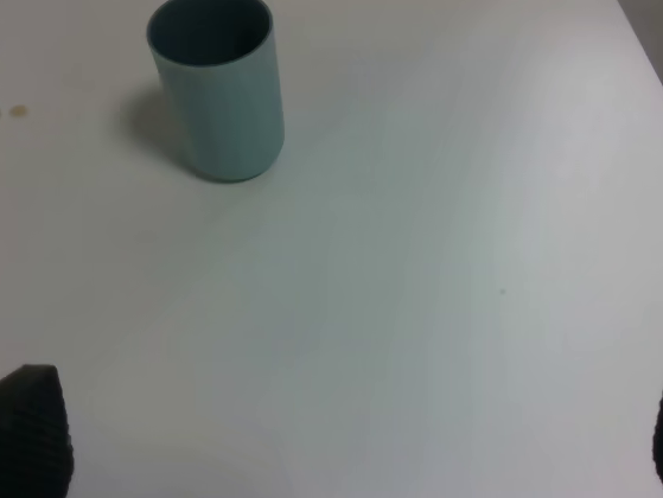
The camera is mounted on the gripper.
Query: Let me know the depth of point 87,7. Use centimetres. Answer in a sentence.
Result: The scene depth at point 87,7 is 57.8 centimetres.
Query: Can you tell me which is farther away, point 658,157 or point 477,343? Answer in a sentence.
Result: Of point 658,157 and point 477,343, the more distant from the viewpoint is point 658,157.
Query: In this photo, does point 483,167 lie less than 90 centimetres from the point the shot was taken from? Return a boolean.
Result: True
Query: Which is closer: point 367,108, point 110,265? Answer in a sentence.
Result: Between point 110,265 and point 367,108, the nearer to the camera turns out to be point 110,265.
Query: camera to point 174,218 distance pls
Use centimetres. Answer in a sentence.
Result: The scene depth at point 174,218 is 44.0 centimetres.
